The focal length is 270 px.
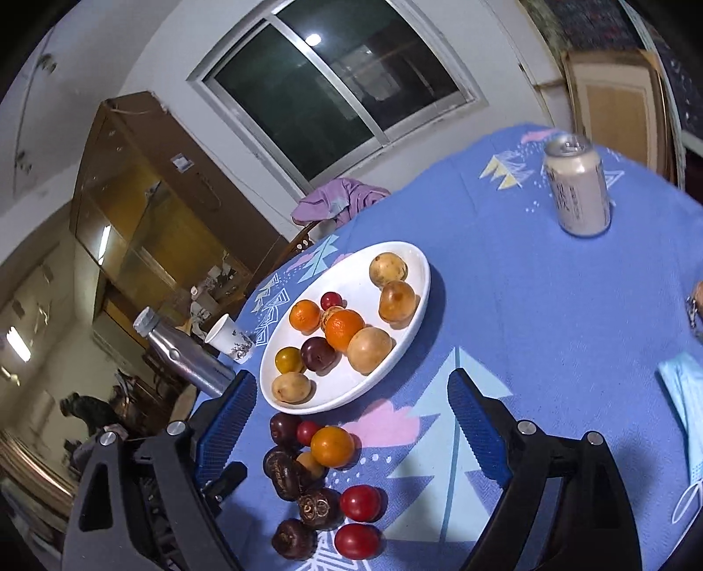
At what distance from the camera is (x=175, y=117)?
106.3 cm

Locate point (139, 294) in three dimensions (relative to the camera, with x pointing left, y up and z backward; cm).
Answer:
(162.8, 3.5, -158.1)

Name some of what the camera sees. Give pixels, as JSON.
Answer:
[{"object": "drink can", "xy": [578, 189]}]

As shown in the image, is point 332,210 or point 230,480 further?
point 332,210

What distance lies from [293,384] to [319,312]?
5.26 inches

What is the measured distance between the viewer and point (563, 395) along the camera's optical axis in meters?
0.133

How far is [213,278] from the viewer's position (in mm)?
1666

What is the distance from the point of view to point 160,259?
140.5 cm

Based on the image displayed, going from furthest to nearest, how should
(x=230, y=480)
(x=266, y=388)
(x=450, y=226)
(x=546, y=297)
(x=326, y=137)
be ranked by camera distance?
1. (x=326, y=137)
2. (x=450, y=226)
3. (x=266, y=388)
4. (x=546, y=297)
5. (x=230, y=480)

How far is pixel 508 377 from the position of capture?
0.172 metres

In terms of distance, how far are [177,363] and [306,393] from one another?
11.07 inches

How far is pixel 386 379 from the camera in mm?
249

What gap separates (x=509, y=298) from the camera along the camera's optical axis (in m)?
0.220

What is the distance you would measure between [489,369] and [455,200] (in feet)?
0.994

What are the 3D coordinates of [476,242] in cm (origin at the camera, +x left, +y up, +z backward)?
(-14.9, 6.9, -29.8)

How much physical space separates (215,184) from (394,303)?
4.592 ft

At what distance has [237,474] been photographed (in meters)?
0.169

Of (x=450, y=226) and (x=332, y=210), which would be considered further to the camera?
(x=332, y=210)
